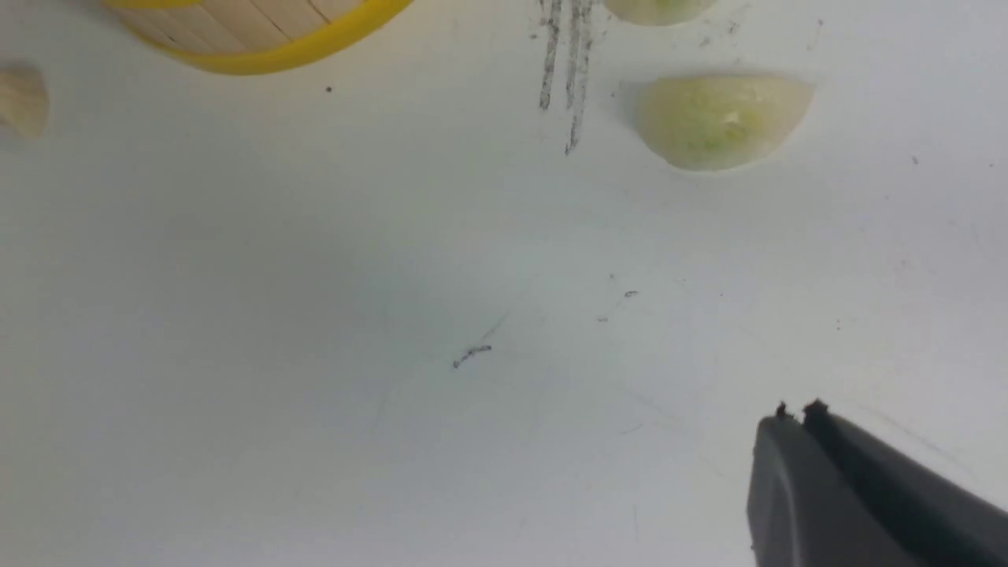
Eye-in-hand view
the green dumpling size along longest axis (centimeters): 5.4
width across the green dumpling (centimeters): 3.2
